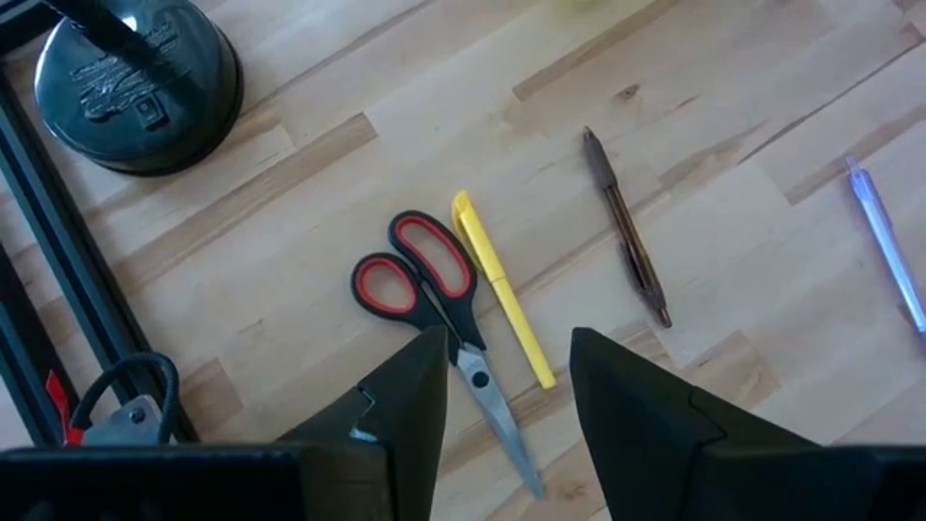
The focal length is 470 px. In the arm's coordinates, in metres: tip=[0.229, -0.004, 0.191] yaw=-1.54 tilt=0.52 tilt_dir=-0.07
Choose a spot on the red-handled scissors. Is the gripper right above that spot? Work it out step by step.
Red-handled scissors: pixel (457, 310)
Spot straight below the gripper: (468, 345)
Offset right in the picture ≈ -0.006 m
Offset up in the picture ≈ 0.022 m
Picture right, in the arm's axes = (cos(yaw), sin(yaw)) = (cos(-1.54), sin(-1.54)) = (0.031, -1.000)
Picture up, in the arm's axes = (-sin(yaw), cos(yaw)) = (1.000, 0.031)
Move = offset right × picture right + offset up × picture up = -0.006 × (0.031, -1.000) + 0.022 × (1.000, 0.031) = (0.022, 0.007) m
Goal = tip + move = (0.229, -0.004) + (0.022, 0.007) = (0.251, 0.003) m
Distance to move = √(0.022² + 0.007²) = 0.023 m
Lined up (within 0.02 m)? 0.023 ≥ 0.02, so no
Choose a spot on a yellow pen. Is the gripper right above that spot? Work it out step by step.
Yellow pen: pixel (515, 311)
Spot straight below the gripper: (468, 345)
Offset right in the picture ≈ 0.031 m
Offset up in the picture ≈ 0.021 m
Picture right, in the arm's axes = (cos(yaw), sin(yaw)) = (cos(-1.54), sin(-1.54)) = (0.031, -1.000)
Picture up, in the arm's axes = (-sin(yaw), cos(yaw)) = (1.000, 0.031)
Move = offset right × picture right + offset up × picture up = 0.031 × (0.031, -1.000) + 0.021 × (1.000, 0.031) = (0.022, -0.030) m
Goal = tip + move = (0.229, -0.004) + (0.022, -0.030) = (0.251, -0.034) m
Distance to move = √(0.022² + (-0.030)²) = 0.037 m
Lined up (within 0.02 m)? 0.037 ≥ 0.02, so no
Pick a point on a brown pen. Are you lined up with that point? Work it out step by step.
Brown pen: pixel (628, 229)
Spot straight below the gripper: (468, 345)
Offset right in the picture ≈ 0.105 m
Offset up in the picture ≈ 0.075 m
Picture right, in the arm's axes = (cos(yaw), sin(yaw)) = (cos(-1.54), sin(-1.54)) = (0.031, -1.000)
Picture up, in the arm's axes = (-sin(yaw), cos(yaw)) = (1.000, 0.031)
Move = offset right × picture right + offset up × picture up = 0.105 × (0.031, -1.000) + 0.075 × (1.000, 0.031) = (0.078, -0.103) m
Goal = tip + move = (0.229, -0.004) + (0.078, -0.103) = (0.307, -0.107) m
Distance to move = √(0.078² + (-0.103)²) = 0.129 m
Lined up (within 0.02 m)? 0.129 ≥ 0.02, so no
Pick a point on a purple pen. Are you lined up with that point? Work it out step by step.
Purple pen: pixel (886, 249)
Spot straight below the gripper: (468, 345)
Offset right in the picture ≈ 0.272 m
Offset up in the picture ≈ 0.060 m
Picture right, in the arm's axes = (cos(yaw), sin(yaw)) = (cos(-1.54), sin(-1.54)) = (0.031, -1.000)
Picture up, in the arm's axes = (-sin(yaw), cos(yaw)) = (1.000, 0.031)
Move = offset right × picture right + offset up × picture up = 0.272 × (0.031, -1.000) + 0.060 × (1.000, 0.031) = (0.068, -0.270) m
Goal = tip + move = (0.229, -0.004) + (0.068, -0.270) = (0.297, -0.274) m
Distance to move = √(0.068² + (-0.270)²) = 0.278 m
Lined up (within 0.02 m)? 0.278 ≥ 0.02, so no
